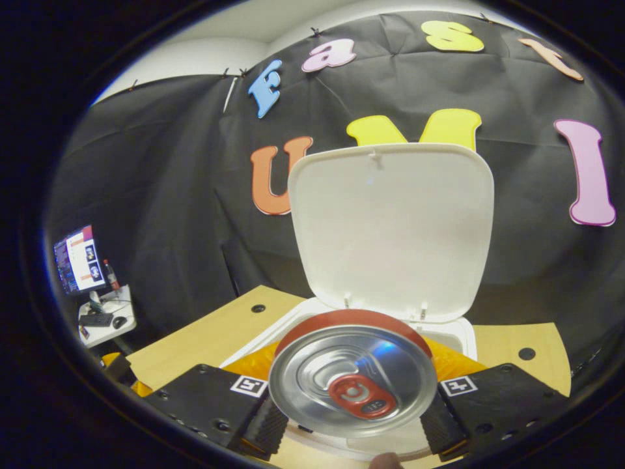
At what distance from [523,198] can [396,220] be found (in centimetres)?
39.2

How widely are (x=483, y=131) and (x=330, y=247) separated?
46.0 centimetres

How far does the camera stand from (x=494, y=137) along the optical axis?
279mm

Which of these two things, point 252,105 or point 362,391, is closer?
point 362,391

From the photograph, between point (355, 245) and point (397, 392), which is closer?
point (397, 392)

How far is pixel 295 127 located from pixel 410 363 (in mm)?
762

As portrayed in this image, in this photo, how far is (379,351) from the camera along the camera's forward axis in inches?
3.13

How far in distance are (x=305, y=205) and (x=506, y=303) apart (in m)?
0.55

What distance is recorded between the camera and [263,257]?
86.7 cm

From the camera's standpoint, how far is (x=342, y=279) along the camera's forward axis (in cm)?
21.3

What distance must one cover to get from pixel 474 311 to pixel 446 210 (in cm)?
47.5

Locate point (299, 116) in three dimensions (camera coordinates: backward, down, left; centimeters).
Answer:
(-62.3, -46.3, 7.1)

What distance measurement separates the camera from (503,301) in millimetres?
327

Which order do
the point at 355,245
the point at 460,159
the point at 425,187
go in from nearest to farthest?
the point at 460,159
the point at 425,187
the point at 355,245

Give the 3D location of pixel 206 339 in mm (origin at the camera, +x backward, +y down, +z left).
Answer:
(-544, 375, 379)

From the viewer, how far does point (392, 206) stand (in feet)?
0.52

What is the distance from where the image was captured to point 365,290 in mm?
203

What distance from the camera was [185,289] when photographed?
0.90 meters

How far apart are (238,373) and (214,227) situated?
3.401ft

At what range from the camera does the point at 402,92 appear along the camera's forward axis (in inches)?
15.50

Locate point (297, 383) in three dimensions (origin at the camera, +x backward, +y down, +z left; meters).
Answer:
(-0.073, 0.077, 0.012)

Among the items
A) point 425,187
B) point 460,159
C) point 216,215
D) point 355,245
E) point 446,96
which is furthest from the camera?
point 216,215
